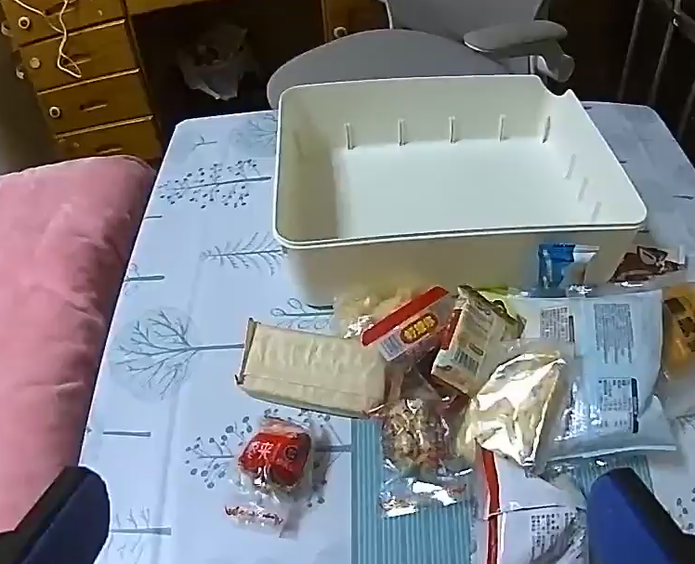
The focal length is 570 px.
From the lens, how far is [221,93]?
5.575ft

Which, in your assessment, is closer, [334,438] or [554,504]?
[554,504]

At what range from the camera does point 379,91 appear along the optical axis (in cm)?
59.8

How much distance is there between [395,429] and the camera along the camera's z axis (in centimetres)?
39.5

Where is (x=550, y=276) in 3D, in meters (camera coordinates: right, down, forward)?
(0.165, -0.006, 0.448)

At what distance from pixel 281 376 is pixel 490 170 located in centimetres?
33.6

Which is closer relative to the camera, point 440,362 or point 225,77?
point 440,362

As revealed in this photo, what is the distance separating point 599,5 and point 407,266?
3.067 ft

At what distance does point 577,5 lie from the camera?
103.4 centimetres

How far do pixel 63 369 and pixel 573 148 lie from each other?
649 mm

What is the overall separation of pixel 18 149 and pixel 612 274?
5.128 feet

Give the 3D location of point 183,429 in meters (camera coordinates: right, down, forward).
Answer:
(-0.131, 0.117, 0.436)

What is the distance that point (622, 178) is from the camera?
47.5 centimetres

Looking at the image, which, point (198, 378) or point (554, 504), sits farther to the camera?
point (198, 378)

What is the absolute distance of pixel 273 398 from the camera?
17.42 inches

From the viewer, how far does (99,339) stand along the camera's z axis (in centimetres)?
70.4

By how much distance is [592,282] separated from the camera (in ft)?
1.617
